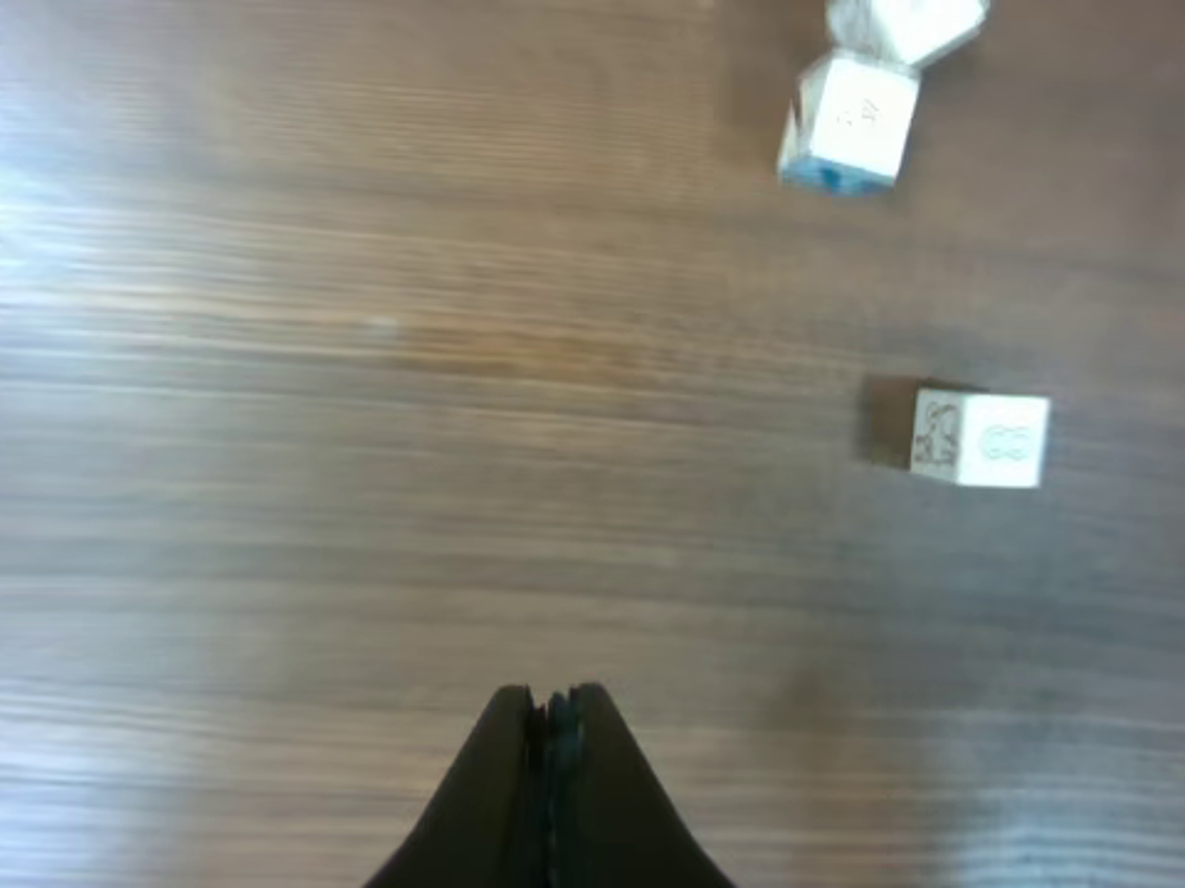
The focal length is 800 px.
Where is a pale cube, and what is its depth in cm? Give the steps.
Pixel: (981, 432)
Opposite edges: (975, 483), (983, 395)
Size in the image = √((983 − 975)² + (483 − 395)²) = 88 px
Real size ≈ 2.9 cm
Depth = focal length × real size / size in the image = 800 × 2.9 / 88 = 26.4 cm
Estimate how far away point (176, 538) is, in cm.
26.9
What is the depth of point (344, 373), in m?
0.269
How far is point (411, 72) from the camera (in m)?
0.261
